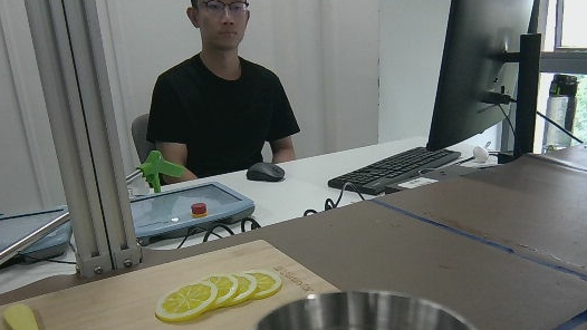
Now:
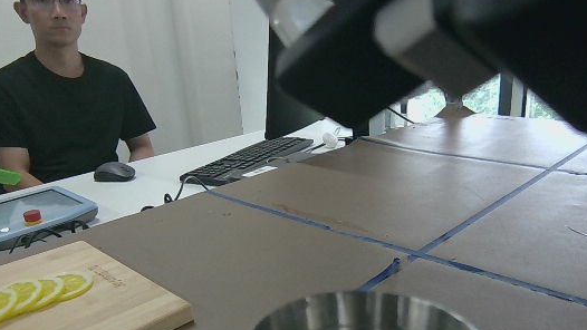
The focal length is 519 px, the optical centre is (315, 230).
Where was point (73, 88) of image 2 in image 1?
[230, 90]
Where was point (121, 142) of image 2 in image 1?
[266, 143]
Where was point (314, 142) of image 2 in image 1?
[462, 155]
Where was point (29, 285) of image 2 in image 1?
[226, 280]
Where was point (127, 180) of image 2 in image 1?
[277, 180]
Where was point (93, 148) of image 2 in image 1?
[242, 148]
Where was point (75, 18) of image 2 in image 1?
[240, 24]
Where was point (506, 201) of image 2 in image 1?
out of view
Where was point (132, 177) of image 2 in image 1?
[281, 178]
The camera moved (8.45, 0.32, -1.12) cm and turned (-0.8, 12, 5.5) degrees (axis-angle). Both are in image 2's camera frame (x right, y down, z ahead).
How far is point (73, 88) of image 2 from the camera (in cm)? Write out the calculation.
Match in image 1: (230, 90)
Lens distortion: small
With the camera's turn undone = (230, 90) rotated by (0.8, -12, -5.5) degrees = (98, 88)
Shift in x = 98 - 73 = 25 px
Pixels from centre = 98 - 315 = -217 px
Depth = (focal length · move right - pixels from centre · move ahead) / shift = (519 · 8.45 - (-217) · (-1.12)) / 25 = (4385.55 - 243.04) / 25 = 4142.51 / 25 = 165.7 cm
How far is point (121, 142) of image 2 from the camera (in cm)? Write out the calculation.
Match in image 1: (266, 143)
Lens distortion: small
With the camera's turn undone = (266, 143) rotated by (0.8, -12, -5.5) degrees = (143, 142)
Shift in x = 143 - 121 = 22 px
Pixels from centre = 143 - 315 = -172 px
Depth = (focal length · move right - pixels from centre · move ahead) / shift = (519 · 8.45 - (-172) · (-1.12)) / 22 = (4385.55 - 192.64) / 22 = 4192.91 / 22 = 190.6 cm
